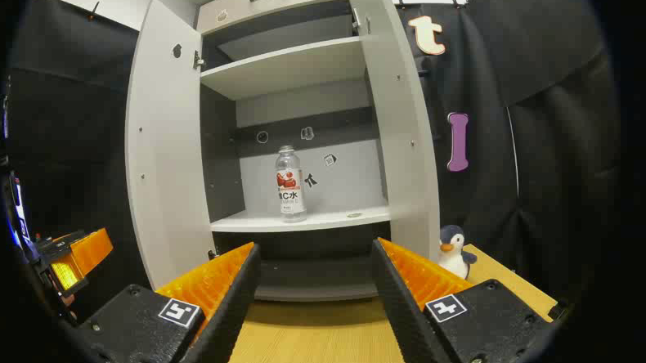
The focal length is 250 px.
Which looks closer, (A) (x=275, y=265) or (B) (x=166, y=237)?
(B) (x=166, y=237)

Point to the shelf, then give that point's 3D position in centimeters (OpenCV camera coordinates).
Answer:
(311, 222), at (-2.4, 10.6, 55.2)

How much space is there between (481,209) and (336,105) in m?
0.83

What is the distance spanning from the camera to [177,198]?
48.2 centimetres

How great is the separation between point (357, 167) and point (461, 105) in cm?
60.8

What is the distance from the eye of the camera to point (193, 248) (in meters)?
0.51

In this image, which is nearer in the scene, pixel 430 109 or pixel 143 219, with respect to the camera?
pixel 143 219

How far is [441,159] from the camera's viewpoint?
3.107ft

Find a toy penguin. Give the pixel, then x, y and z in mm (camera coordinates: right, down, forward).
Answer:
(455,252), at (352, 221, 557)

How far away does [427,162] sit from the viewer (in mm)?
264

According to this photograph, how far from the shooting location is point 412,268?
11.4 centimetres

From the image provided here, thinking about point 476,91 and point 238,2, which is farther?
point 476,91

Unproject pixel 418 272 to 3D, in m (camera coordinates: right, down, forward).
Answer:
(0.048, 0.053, 0.110)

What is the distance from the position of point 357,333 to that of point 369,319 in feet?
0.23

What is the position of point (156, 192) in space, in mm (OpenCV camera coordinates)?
(-339, 35, 421)

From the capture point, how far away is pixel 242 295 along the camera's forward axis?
10.7 cm

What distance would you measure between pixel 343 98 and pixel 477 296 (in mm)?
770

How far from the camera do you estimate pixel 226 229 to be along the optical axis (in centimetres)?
56.9

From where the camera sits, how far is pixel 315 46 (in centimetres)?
48.2
